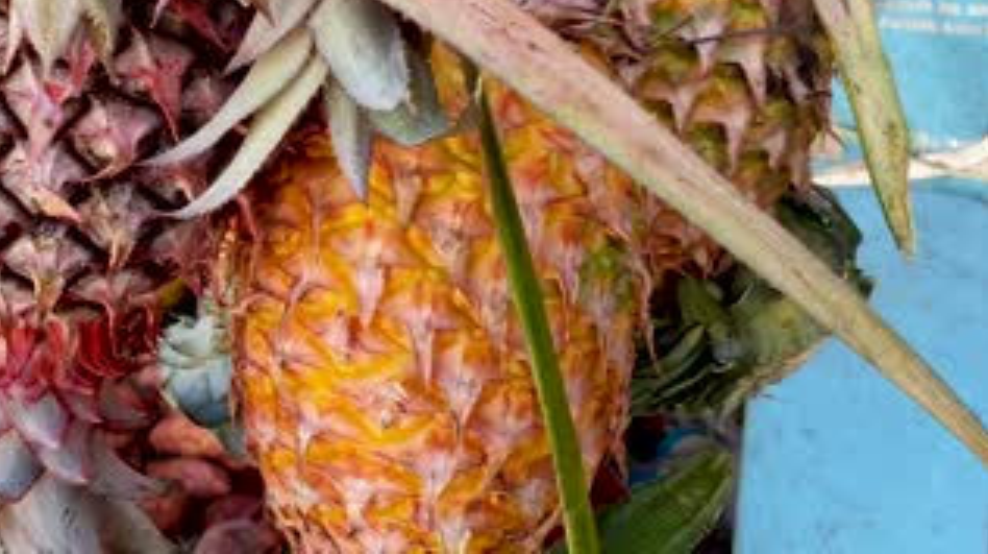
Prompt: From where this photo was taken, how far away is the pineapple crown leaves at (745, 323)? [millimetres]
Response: Approx. 888 mm

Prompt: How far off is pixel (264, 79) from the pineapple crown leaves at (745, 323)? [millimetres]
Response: Approx. 290 mm

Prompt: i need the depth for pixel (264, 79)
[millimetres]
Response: Approx. 694 mm

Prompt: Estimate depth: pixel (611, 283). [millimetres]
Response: Approx. 784 mm

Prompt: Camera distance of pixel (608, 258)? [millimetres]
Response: Approx. 782 mm

